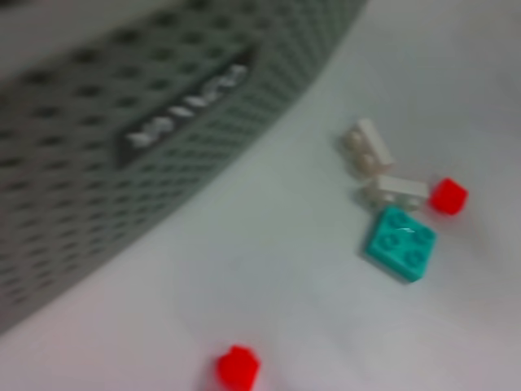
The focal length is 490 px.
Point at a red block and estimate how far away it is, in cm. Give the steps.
Pixel: (449, 195)
Edges: (440, 211), (458, 184)
Span in pixels = sqrt((458 - 440)^2 + (211 - 184)^2) = 32 px
Physical span ≈ 1.9 cm
Distance from the camera = focal length * physical span / span in pixels = 490 * 1.9 / 32 = 29.1 cm
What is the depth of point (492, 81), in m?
0.37
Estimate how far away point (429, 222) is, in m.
0.29
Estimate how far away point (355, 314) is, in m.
0.25
